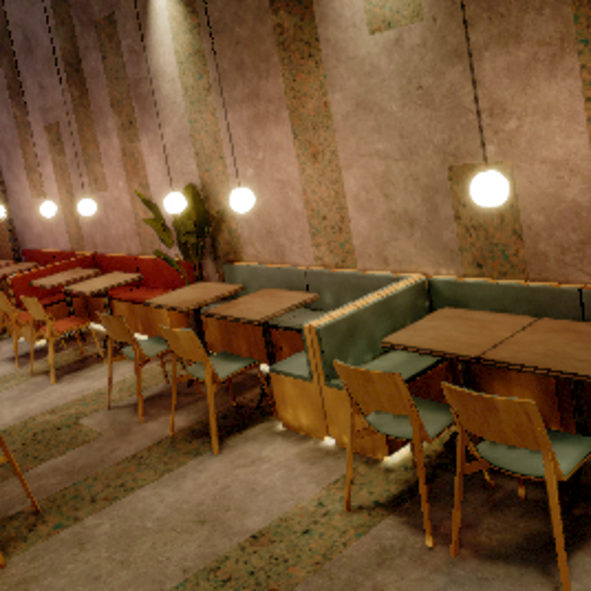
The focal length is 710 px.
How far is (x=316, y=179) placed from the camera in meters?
5.86

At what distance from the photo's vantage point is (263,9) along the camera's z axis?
18.7 feet

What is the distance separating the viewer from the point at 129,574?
379 centimetres

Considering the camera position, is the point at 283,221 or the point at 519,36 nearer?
the point at 519,36

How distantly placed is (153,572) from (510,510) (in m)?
1.83

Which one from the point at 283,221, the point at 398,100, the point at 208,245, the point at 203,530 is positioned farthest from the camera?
the point at 208,245

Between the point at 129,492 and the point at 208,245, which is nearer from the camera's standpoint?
the point at 129,492

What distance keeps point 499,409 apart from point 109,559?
7.35 feet

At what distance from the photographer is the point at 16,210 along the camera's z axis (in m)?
11.0

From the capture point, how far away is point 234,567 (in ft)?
12.2

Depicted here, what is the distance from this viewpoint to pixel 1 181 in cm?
1103

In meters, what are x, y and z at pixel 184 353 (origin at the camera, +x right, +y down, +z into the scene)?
(-0.79, 0.38, 4.98)

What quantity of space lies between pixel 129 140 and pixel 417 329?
4.88 m

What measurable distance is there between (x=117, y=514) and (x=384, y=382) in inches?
75.3

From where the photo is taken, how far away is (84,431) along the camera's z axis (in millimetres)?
5654

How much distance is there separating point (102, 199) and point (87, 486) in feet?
15.7

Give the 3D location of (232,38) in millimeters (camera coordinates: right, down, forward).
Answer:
(-574, -2329, 6075)

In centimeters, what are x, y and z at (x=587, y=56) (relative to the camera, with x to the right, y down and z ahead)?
(165, -138, 398)

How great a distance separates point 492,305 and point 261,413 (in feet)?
6.11

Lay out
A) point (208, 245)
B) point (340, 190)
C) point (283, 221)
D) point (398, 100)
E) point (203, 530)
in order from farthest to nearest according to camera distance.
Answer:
1. point (208, 245)
2. point (283, 221)
3. point (340, 190)
4. point (398, 100)
5. point (203, 530)

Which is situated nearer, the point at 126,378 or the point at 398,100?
the point at 398,100

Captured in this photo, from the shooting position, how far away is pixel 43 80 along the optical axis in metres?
9.04

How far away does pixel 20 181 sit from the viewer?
34.6 feet
